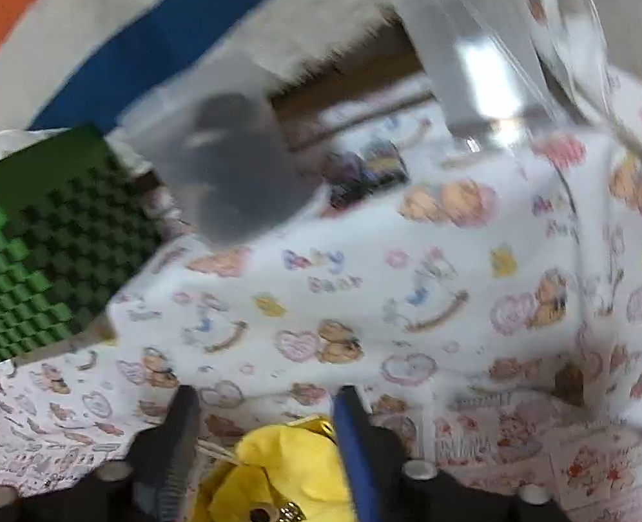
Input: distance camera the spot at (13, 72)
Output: The range from the camera to the spot at (13, 72) is 23.9 cm.
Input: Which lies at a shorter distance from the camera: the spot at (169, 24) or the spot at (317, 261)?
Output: Looking at the spot at (169, 24) and the spot at (317, 261), what sits nearer the lens is the spot at (317, 261).
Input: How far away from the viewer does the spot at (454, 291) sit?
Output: The estimated depth of the spot at (454, 291) from the camera is 19.7 cm.
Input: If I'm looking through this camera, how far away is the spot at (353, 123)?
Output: The spot at (353, 123) lies at roughly 28.0 cm from the camera.
